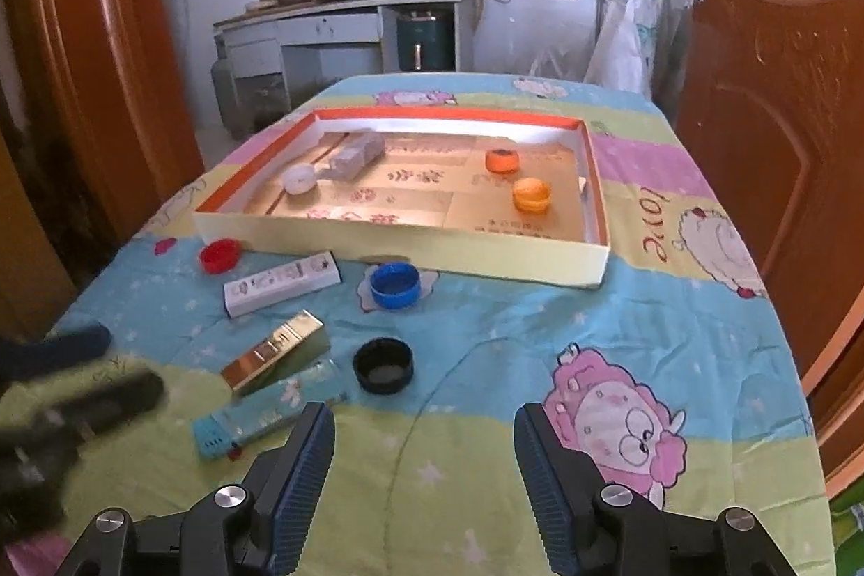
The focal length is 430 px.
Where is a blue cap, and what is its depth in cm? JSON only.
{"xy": [394, 284], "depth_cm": 25.8}
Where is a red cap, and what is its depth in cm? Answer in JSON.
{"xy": [220, 255], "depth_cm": 29.1}
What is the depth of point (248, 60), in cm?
171.7
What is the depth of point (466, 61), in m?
1.687
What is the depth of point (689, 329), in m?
0.224
